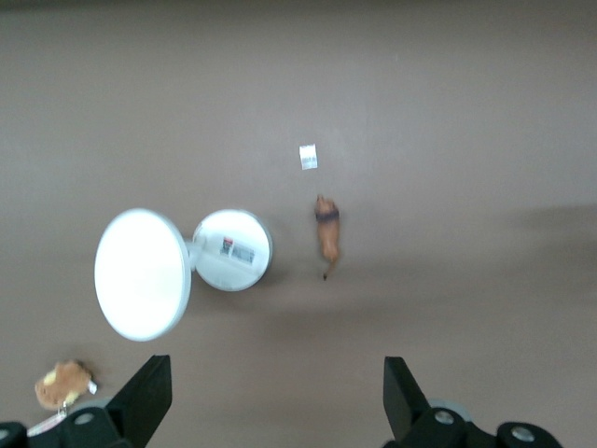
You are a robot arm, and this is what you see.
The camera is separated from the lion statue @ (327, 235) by 20.0 inches.
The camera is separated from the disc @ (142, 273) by 12.8 inches.
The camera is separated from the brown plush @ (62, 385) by 22.3 inches.
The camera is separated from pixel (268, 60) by 21.2 inches.
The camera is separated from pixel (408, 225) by 21.6 inches.
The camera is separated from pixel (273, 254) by 22.2 inches.
